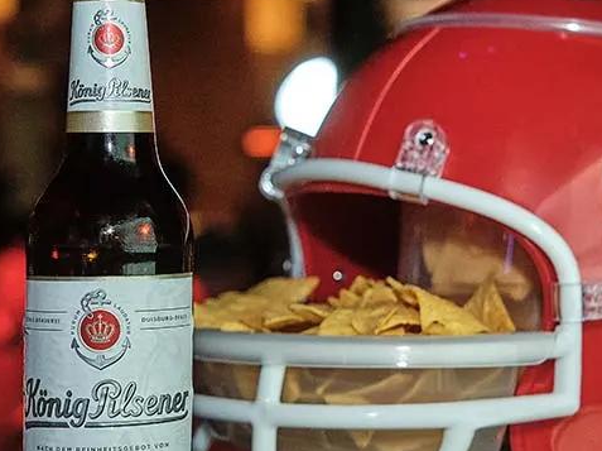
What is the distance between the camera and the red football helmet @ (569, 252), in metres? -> 0.917
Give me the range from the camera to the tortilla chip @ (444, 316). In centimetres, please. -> 91.2
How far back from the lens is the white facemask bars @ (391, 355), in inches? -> 34.3
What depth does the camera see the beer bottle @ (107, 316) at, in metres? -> 0.807
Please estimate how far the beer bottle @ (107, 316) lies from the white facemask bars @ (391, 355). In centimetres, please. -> 12.2
